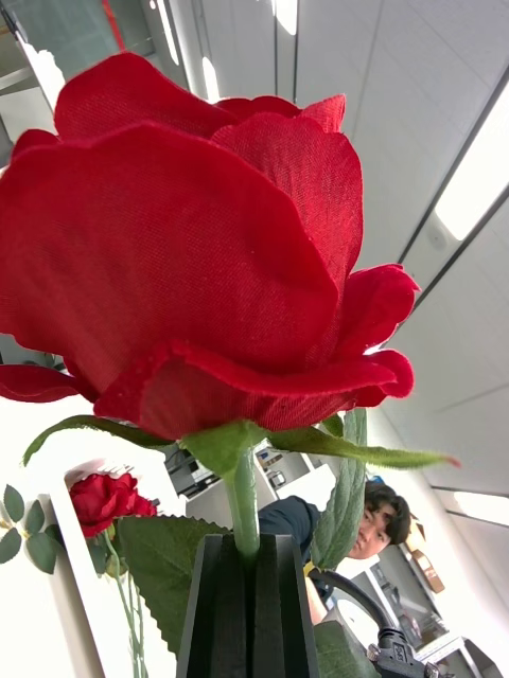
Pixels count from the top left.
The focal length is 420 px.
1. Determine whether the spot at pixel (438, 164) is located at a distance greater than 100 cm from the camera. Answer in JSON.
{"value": true}
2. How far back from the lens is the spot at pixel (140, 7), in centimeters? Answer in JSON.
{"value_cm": 548.0}
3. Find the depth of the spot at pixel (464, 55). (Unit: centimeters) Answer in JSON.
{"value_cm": 205.3}
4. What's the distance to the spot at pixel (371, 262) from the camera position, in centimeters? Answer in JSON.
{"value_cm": 403.6}
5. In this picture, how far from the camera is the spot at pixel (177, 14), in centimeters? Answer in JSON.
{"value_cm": 534.1}
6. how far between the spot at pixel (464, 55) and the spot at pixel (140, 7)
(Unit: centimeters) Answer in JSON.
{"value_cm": 522.6}
